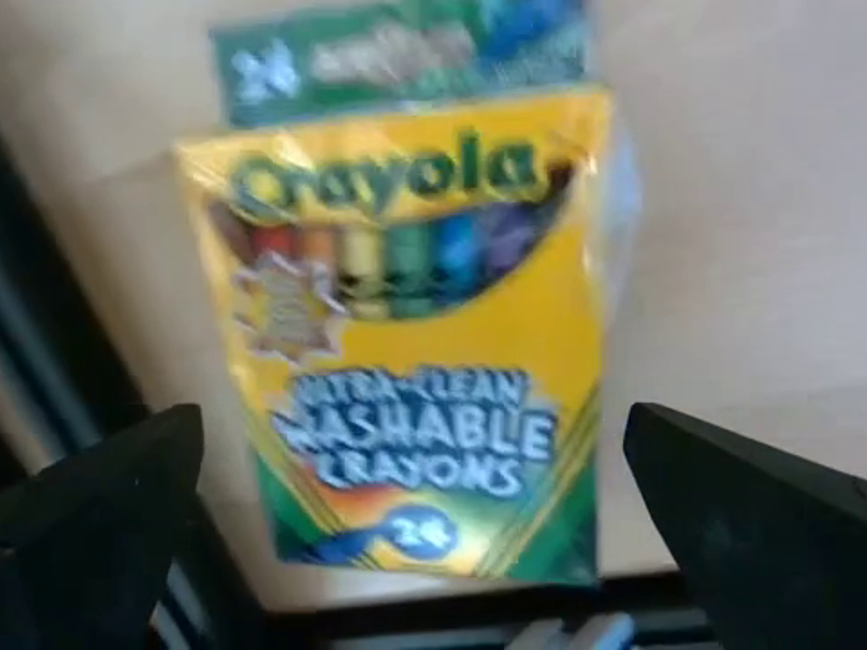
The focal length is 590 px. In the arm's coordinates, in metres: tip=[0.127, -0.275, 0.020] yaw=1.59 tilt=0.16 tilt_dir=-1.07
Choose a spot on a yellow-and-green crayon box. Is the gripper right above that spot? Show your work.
Yellow-and-green crayon box: at (407, 295)
Going straight down, the gripper lands at: (406, 414)
Error right in the image ~ -0.001 m
Error up in the image ~ 0.025 m
Image right, in the arm's axes = (cos(yaw), sin(yaw)) = (cos(1.59), sin(1.59)) = (-0.019, 1.000)
Image up, in the arm's axes = (-sin(yaw), cos(yaw)) = (-1.000, -0.019)
Move = error right * image right + error up * image up = -0.001 * (-0.019, 1.000) + 0.025 * (-1.000, -0.019) = (-0.025, -0.001) m
New position = tip + move = (0.127, -0.275) + (-0.025, -0.001) = (0.102, -0.276) m
Length of the move = sqrt((-0.025)**2 + (-0.001)**2) = 0.025 m
Lined up (within 0.02 m)? 0.025 >= 0.02, so no
